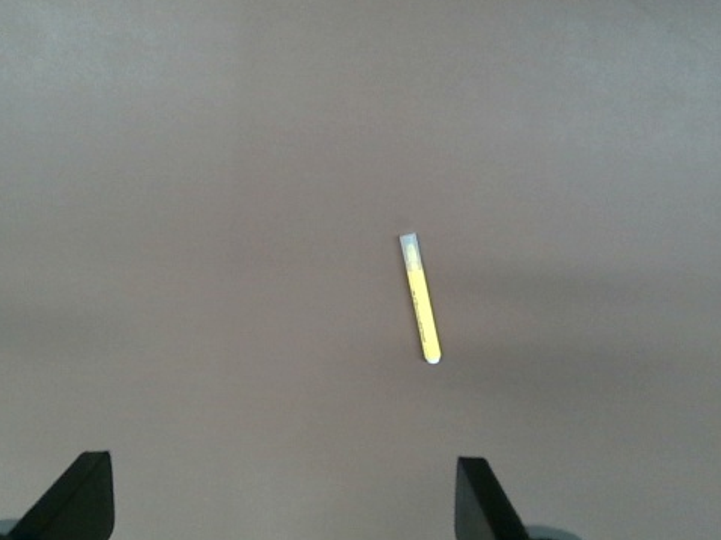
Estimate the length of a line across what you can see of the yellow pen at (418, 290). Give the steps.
Physical size ≈ 13.2 cm
Endpoints: (407, 234), (434, 362)
Apparent size = sqrt((434 - 407)^2 + (362 - 234)^2) = 131 px
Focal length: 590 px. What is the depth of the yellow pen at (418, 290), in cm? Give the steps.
Depth = focal length * physical size / apparent size = 590 * 13.2 / 131 = 59.5 cm
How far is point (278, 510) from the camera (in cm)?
61.3
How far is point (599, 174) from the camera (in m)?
0.550
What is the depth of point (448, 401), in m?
0.593
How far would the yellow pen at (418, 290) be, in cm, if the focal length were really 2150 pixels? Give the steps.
Depth = focal length * physical size / apparent size = 2150 * 13.2 / 131 = 216.6 cm
